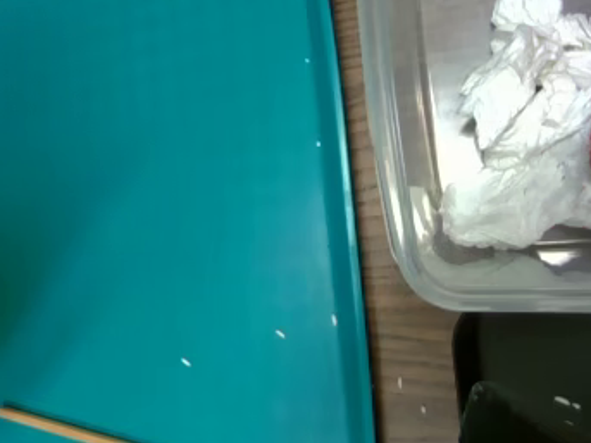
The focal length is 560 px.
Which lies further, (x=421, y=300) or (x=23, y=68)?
(x=23, y=68)

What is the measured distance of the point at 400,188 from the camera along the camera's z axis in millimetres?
296

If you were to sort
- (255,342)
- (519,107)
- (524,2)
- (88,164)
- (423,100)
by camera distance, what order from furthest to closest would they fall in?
(88,164), (255,342), (423,100), (524,2), (519,107)

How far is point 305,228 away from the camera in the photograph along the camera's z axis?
316mm

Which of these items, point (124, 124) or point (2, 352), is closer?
point (124, 124)

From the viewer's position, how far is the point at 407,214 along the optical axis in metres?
0.30

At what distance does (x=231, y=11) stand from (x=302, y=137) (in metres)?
0.09

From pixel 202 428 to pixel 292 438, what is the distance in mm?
56

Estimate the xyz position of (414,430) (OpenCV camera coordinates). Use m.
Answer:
(0.059, 0.107, 0.305)

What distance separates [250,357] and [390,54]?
0.18 meters

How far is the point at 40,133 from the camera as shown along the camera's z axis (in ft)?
1.21

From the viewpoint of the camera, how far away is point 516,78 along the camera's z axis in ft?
0.79

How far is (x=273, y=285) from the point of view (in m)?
0.32

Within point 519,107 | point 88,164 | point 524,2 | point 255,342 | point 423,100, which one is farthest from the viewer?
point 88,164

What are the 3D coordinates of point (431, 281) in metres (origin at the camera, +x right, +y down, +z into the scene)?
(0.065, 0.030, 0.295)

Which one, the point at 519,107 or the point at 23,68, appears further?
the point at 23,68

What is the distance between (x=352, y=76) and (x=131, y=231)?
0.16 m

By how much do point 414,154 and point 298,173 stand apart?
0.06 m

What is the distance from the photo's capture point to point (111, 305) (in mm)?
353

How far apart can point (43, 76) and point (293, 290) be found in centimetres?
22.9

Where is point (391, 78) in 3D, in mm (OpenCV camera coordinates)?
(47, -73, 295)

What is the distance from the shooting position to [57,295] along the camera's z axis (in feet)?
1.20

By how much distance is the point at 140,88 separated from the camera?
1.133 ft
